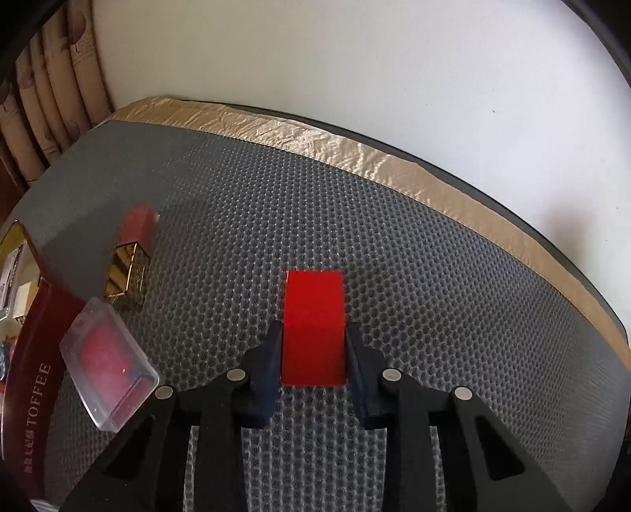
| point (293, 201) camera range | 19 centimeters. |
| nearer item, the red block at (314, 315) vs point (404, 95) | The red block at (314, 315). |
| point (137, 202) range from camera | 19 centimeters. |
